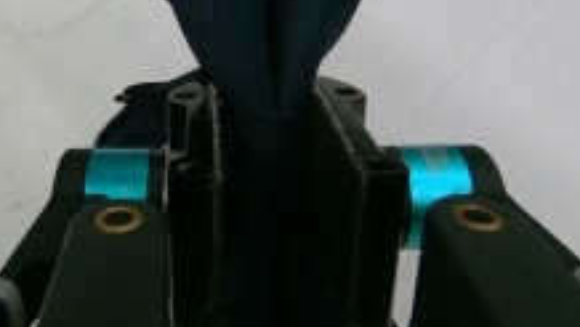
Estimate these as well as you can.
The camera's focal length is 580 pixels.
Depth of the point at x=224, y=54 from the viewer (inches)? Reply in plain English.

The distance from the camera to the point at x=224, y=54 is 3.7 inches.

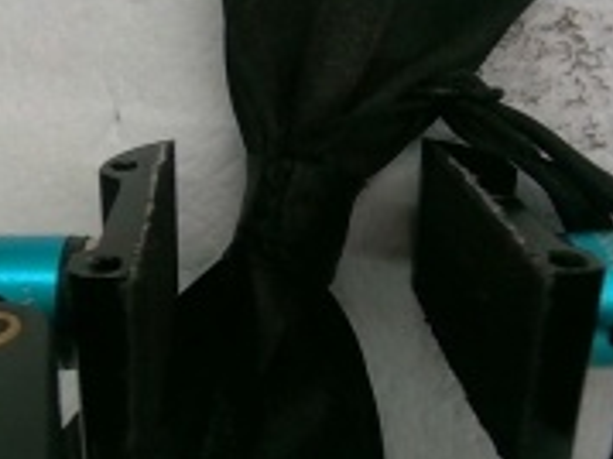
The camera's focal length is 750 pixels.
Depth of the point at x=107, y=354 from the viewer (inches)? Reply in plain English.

The distance from the camera to the point at x=107, y=354 is 2.8 inches.

